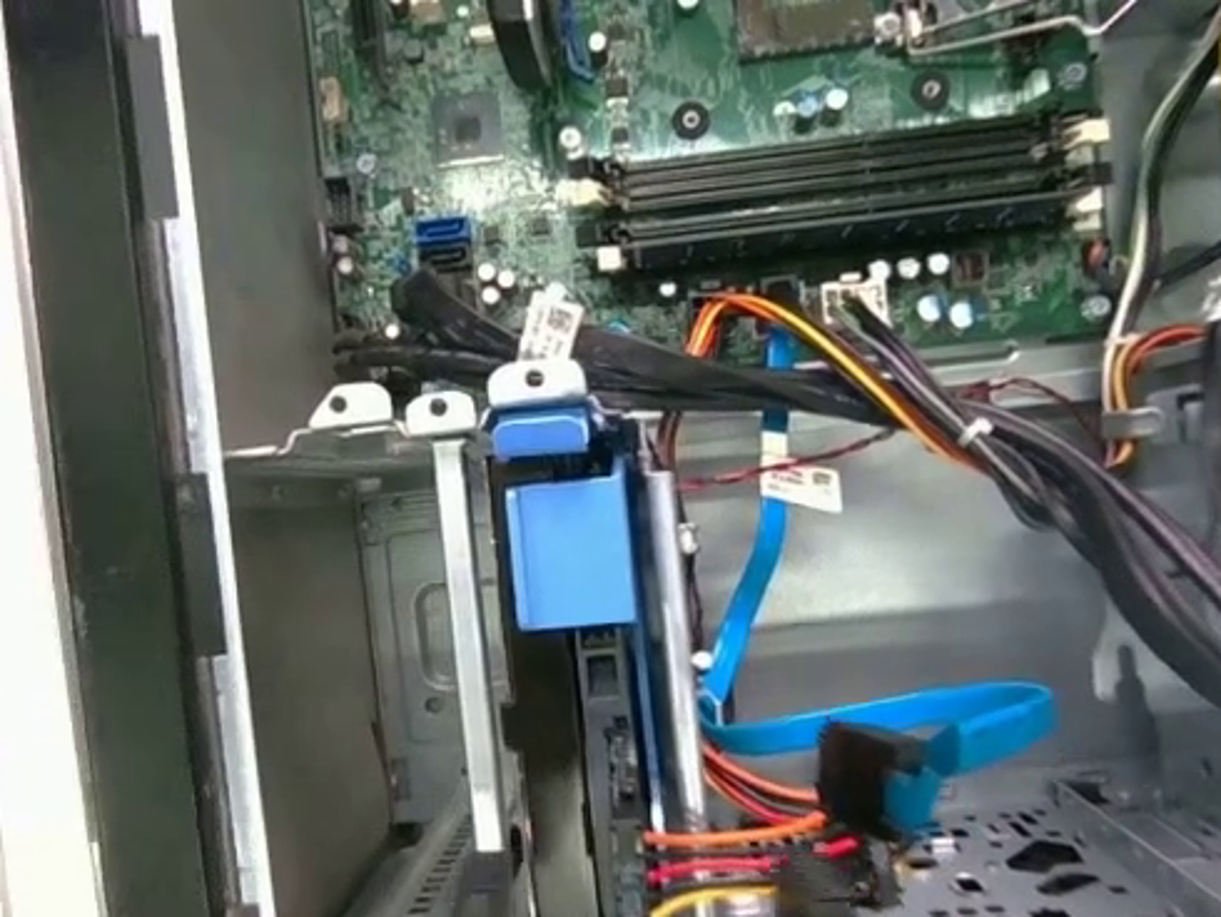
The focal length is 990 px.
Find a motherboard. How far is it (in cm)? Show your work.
Location: (636, 105)
Edge pixels: (320, 125), (1102, 125)
Size in the image = 1102 - 320 = 782 px
True size ≈ 23.9 cm
Depth = focal length * true size / size in the image = 990 * 23.9 / 782 = 30.3 cm
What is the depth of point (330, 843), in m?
0.256
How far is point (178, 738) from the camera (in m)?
0.165
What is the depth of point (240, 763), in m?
0.171
